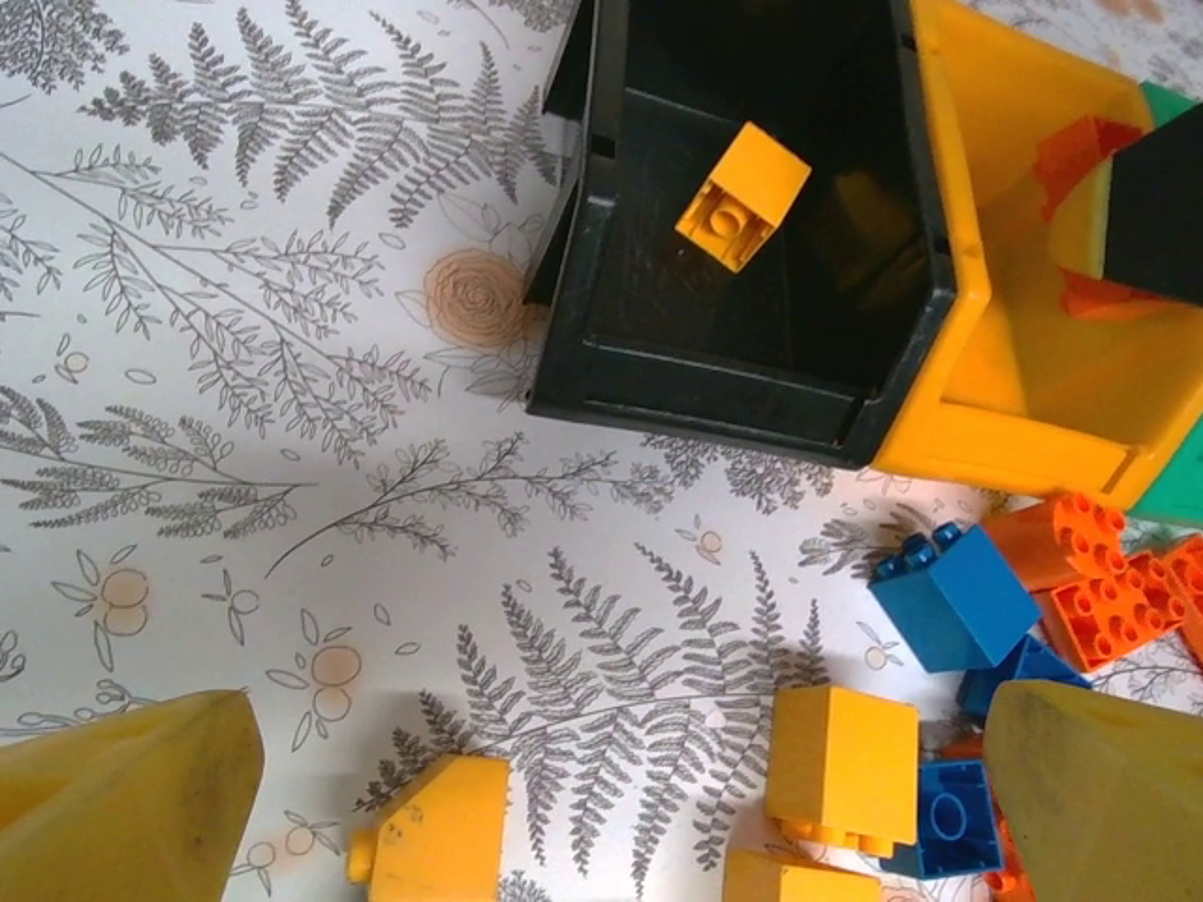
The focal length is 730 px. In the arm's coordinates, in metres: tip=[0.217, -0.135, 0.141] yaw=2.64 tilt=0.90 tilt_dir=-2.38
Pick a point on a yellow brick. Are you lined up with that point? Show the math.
Yellow brick: at (743, 194)
Where the gripper would land if lowered straight down: (455, 740)
Error right in the image: about 0.086 m
Error up in the image: about 0.185 m
Image right, in the arm's axes = (cos(yaw), sin(yaw)) = (cos(2.64), sin(2.64)) = (-0.877, 0.481)
Image up, in the arm's axes = (-sin(yaw), cos(yaw)) = (-0.481, -0.877)
Move = error right * image right + error up * image up = 0.086 * (-0.877, 0.481) + 0.185 * (-0.481, -0.877) = (-0.164, -0.121) m
Goal = tip + move = (0.217, -0.135) + (-0.164, -0.121) = (0.053, -0.256) m
Distance to move = sqrt((-0.164)^2 + (-0.121)^2) = 0.204 m
Lined up (within 0.02 m)? 0.204 >= 0.02, so no
